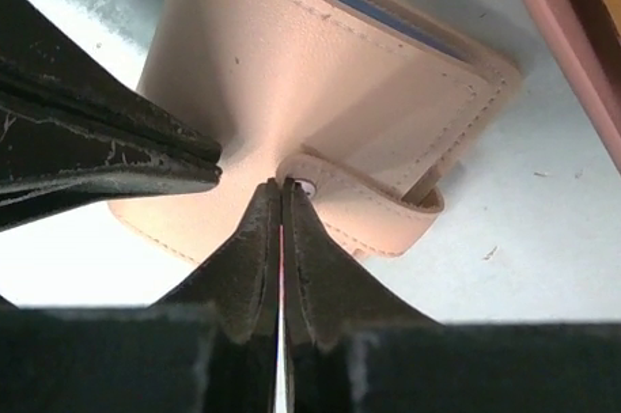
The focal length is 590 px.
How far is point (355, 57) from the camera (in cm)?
12.6
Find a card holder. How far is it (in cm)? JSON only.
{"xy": [341, 93], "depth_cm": 13.2}
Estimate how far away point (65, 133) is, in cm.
10.1
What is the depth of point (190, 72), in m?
0.143
